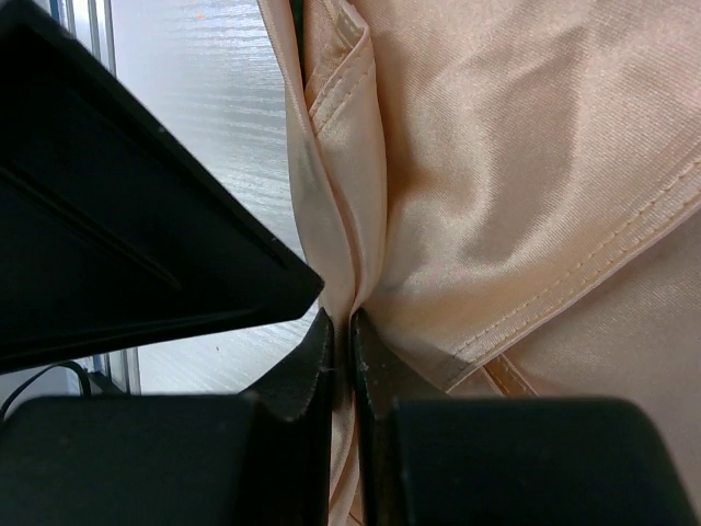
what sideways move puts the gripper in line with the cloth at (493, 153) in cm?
Right 3.9 centimeters.

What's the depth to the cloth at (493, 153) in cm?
11.0 centimeters.

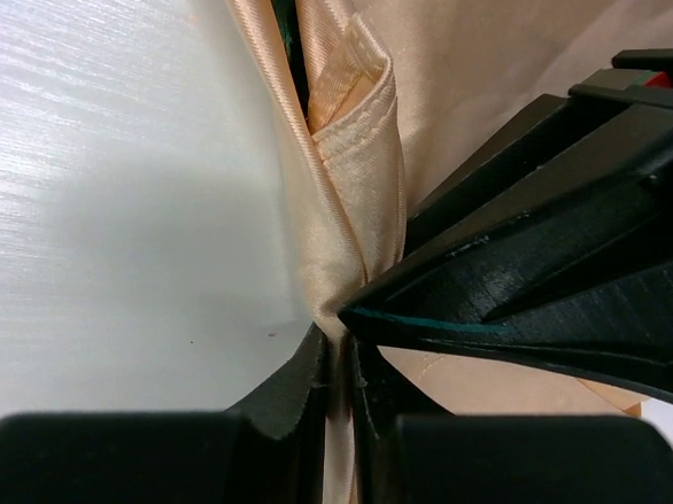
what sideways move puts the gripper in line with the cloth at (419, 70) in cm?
Right 2.6 centimeters.

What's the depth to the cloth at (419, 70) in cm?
13.7 centimeters.

